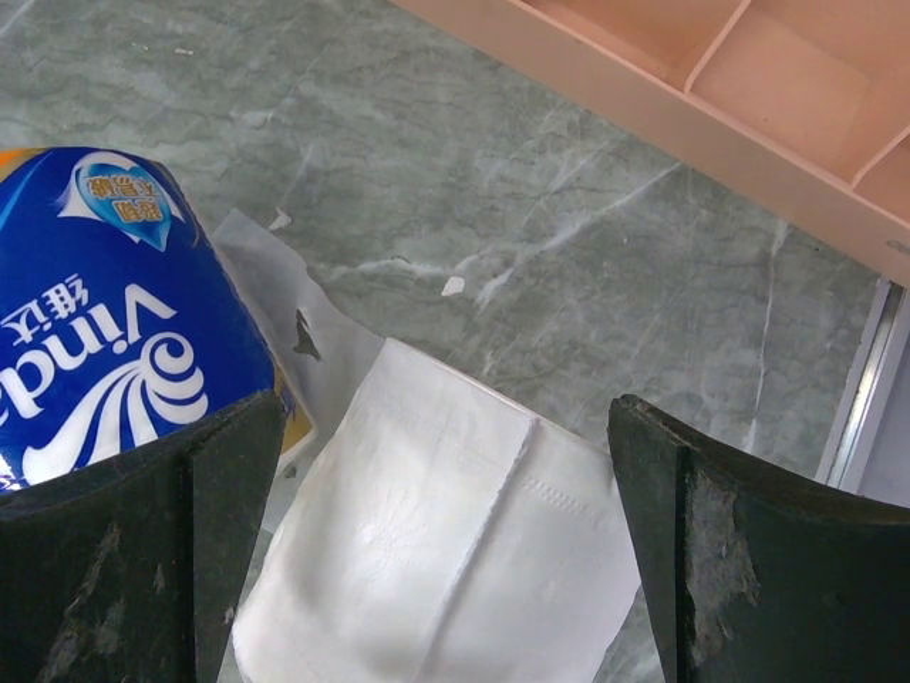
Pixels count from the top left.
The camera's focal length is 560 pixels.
If the pale heart-shaped emblem were knocked straight sideways toward the farther of the photo's left and right edges, which edge would it head for, left or right? Right
Which side border of the image, right or left, has more space between it and the blue-wrapped roll? Right
Which side should I shove the pale heart-shaped emblem from, right or left, so it slides out of the frame across the closer side edge? Right
Moving sideways at a steady speed, the blue-wrapped roll would exit the picture quickest by heading which way, right or left? Left
